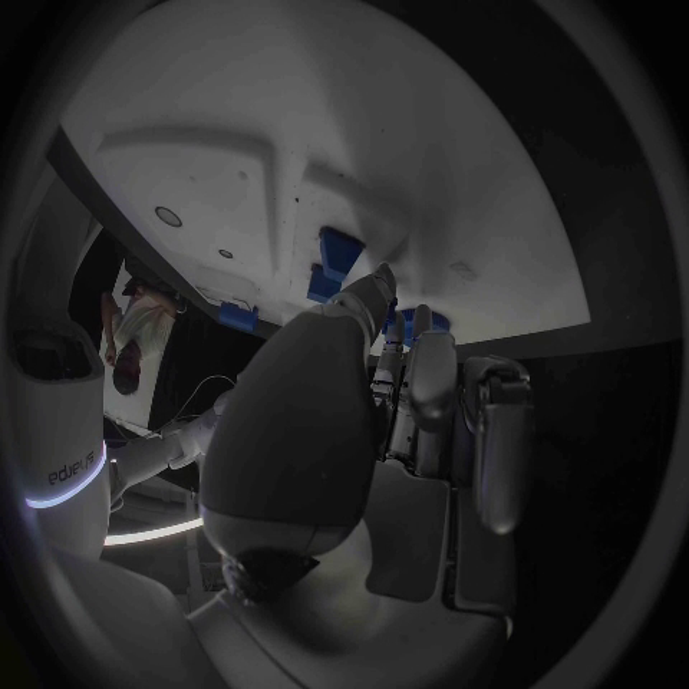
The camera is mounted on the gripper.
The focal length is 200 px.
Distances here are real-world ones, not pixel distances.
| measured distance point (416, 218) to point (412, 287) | 6.1 centimetres |
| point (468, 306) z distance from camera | 14.3 centimetres |
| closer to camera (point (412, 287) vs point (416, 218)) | point (416, 218) |
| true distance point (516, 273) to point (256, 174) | 14.6 centimetres |
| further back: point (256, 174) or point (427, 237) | point (427, 237) |
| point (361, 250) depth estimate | 9.8 centimetres |
